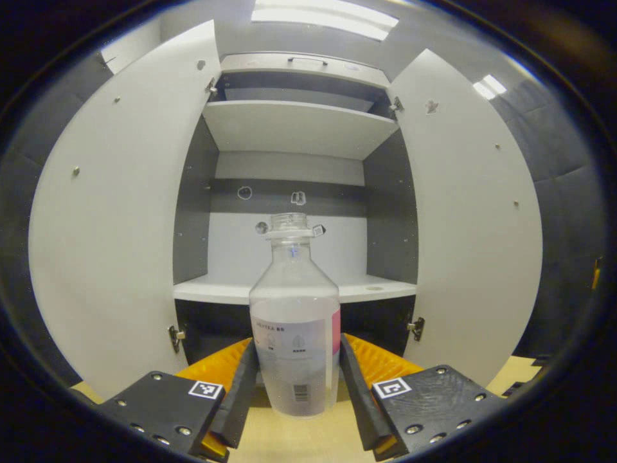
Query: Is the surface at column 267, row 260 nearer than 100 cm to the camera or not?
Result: yes
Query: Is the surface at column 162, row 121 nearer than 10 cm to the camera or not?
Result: no
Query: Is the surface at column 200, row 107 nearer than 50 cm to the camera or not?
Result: yes
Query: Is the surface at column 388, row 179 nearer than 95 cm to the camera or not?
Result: yes
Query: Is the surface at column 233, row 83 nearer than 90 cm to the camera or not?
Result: yes
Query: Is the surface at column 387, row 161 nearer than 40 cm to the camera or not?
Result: no
